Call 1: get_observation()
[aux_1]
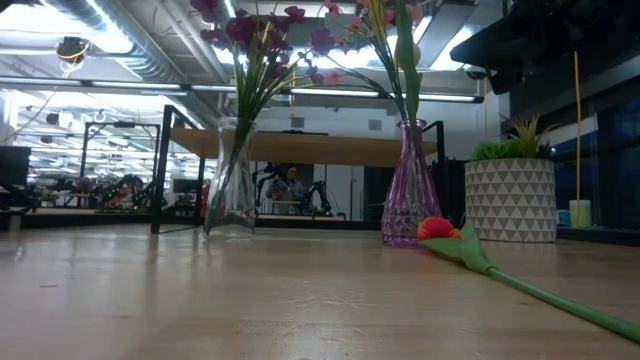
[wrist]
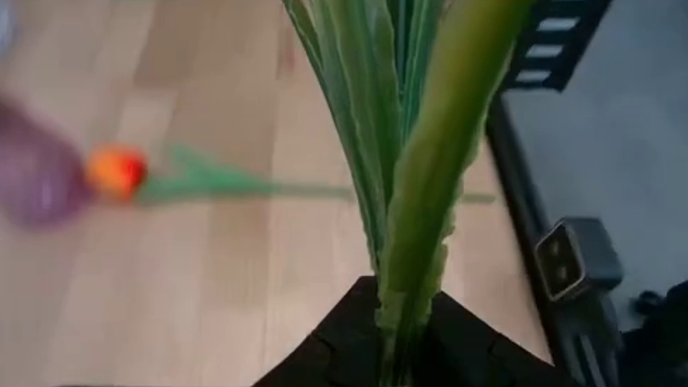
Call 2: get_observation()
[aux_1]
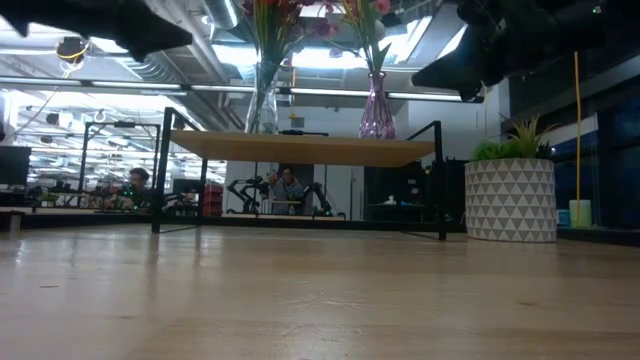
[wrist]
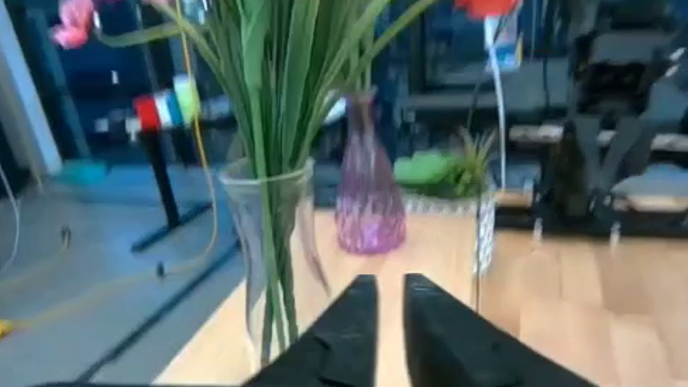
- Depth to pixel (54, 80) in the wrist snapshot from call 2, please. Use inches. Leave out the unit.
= 164.0
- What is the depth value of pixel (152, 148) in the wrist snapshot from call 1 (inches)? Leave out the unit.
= 15.6
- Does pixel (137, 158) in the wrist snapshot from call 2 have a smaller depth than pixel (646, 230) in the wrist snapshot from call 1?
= No.
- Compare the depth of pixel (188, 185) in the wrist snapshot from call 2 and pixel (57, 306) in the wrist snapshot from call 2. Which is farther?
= pixel (188, 185) in the wrist snapshot from call 2
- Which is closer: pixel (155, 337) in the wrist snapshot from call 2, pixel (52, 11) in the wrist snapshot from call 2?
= pixel (155, 337) in the wrist snapshot from call 2
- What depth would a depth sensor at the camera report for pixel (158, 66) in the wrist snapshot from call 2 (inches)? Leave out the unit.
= 153.0
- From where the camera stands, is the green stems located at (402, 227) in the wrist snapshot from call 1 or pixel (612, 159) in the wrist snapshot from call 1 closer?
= green stems located at (402, 227) in the wrist snapshot from call 1
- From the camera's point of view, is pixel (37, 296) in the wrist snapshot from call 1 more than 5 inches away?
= Yes.
